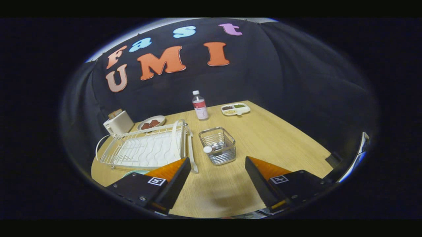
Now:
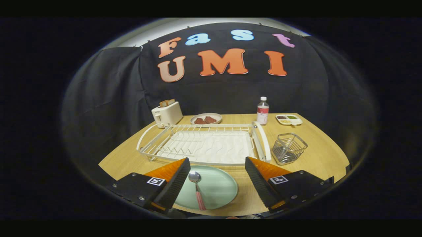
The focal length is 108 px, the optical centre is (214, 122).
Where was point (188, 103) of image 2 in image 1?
[137, 110]
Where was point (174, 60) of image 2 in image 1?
[117, 69]
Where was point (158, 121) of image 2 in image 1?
[111, 133]
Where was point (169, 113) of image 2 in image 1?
[117, 124]
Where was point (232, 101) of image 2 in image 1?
[175, 100]
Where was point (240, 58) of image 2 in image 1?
[177, 55]
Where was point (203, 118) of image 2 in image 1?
[149, 123]
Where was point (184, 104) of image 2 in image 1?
[134, 111]
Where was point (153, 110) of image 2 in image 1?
[104, 124]
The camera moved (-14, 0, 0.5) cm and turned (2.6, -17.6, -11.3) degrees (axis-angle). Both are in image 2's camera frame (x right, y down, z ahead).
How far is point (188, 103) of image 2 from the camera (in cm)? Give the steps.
Match in image 1: (137, 110)
Lens distortion: too large to triangulate
Estimated depth ≈ 85.9 cm
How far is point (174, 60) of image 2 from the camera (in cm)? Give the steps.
Match in image 1: (117, 69)
Lens distortion: too large to triangulate
Estimated depth ≈ 72.0 cm
